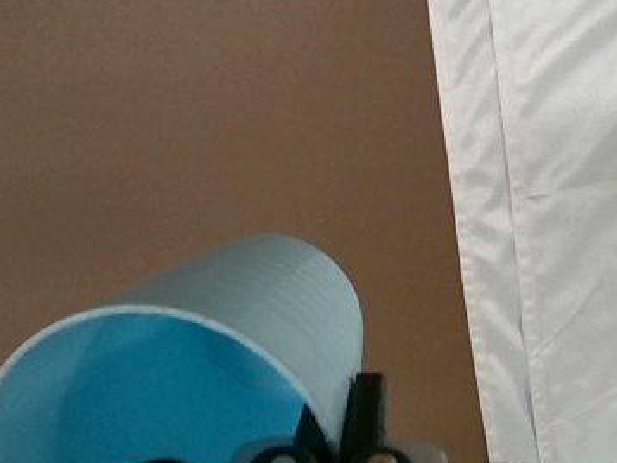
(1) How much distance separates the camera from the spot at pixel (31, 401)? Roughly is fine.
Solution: Roughly 16cm from the viewpoint.
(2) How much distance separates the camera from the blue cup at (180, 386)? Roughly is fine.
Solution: Roughly 21cm from the viewpoint.
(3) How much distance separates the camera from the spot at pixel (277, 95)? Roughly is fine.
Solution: Roughly 51cm from the viewpoint.
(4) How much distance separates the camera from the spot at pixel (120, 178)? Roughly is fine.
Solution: Roughly 57cm from the viewpoint.
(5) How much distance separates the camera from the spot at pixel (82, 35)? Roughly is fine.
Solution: Roughly 53cm from the viewpoint.
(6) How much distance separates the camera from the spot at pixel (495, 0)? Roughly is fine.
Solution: Roughly 44cm from the viewpoint.
